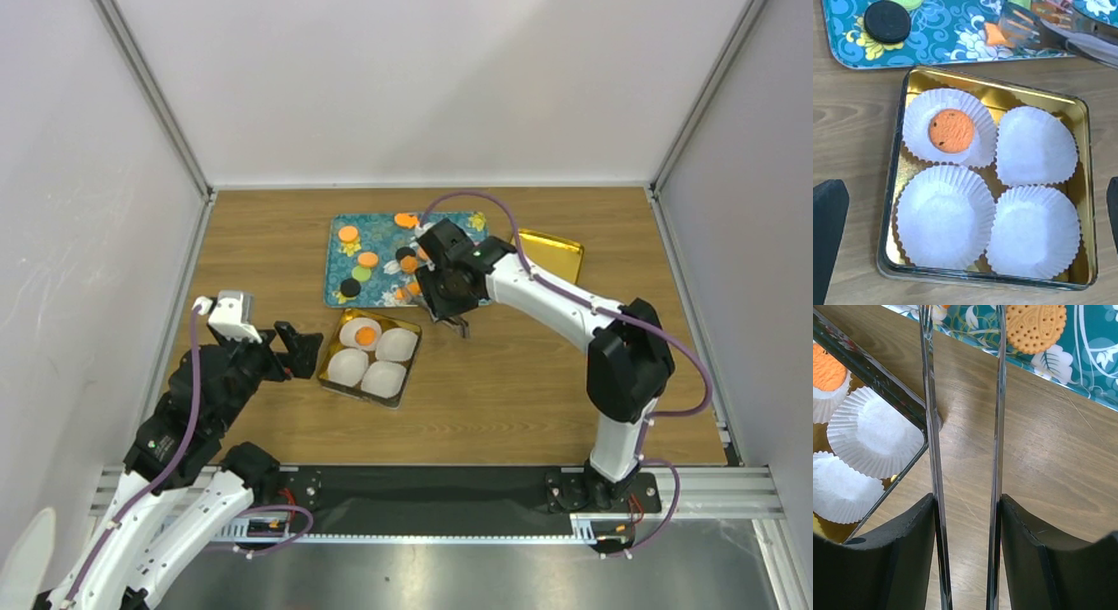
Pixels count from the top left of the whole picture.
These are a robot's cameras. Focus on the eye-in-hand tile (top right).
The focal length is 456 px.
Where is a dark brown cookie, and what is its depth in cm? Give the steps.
Position in the image: (885, 23)
Opposite edges: (863, 17), (910, 27)
Apparent size = √((910 - 863)² + (27 - 17)²) = 48 px
Real size ≈ 4.5 cm
Depth = focal length × real size / apparent size = 456 × 4.5 / 48 = 42.8 cm
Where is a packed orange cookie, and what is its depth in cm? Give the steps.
Position in the image: (949, 130)
Opposite edges: (928, 131), (974, 131)
Apparent size = 974 - 928 = 46 px
Real size ≈ 4.2 cm
Depth = focal length × real size / apparent size = 456 × 4.2 / 46 = 41.6 cm
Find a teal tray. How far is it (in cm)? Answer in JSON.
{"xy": [942, 29], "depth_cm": 46.7}
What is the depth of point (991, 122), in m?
0.418
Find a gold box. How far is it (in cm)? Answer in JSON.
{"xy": [989, 83], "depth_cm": 41.5}
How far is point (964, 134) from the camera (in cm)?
41.8
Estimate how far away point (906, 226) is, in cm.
36.2
